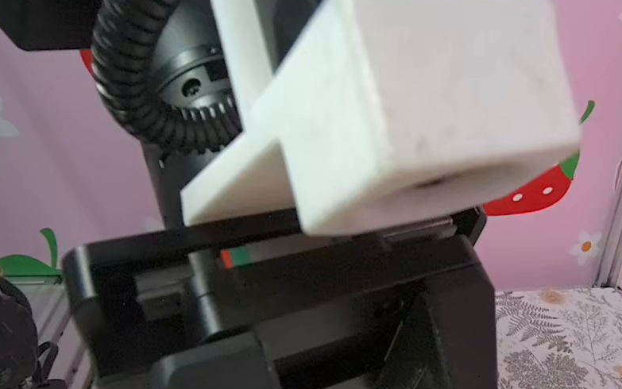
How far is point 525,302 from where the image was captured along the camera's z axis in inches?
28.66

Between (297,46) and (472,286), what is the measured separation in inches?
3.31

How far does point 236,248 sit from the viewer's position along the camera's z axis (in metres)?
0.13

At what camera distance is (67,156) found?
0.74 meters

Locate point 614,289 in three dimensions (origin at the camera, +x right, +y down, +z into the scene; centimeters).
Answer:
(51.0, 14.4, 80.6)

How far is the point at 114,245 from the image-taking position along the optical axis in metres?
0.12

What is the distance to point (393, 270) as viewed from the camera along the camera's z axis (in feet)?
0.42

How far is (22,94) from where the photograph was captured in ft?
2.34

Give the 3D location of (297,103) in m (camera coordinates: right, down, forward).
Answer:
(-0.001, -0.010, 0.070)

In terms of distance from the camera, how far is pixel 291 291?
4.78 inches

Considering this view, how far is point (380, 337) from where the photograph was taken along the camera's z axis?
0.15 metres

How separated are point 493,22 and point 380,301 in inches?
3.13

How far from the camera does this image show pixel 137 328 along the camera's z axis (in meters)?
0.13

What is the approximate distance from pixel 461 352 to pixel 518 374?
0.53m

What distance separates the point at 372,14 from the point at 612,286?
0.92m

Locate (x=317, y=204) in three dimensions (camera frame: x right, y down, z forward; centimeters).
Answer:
(0.1, 0.1, 7.3)
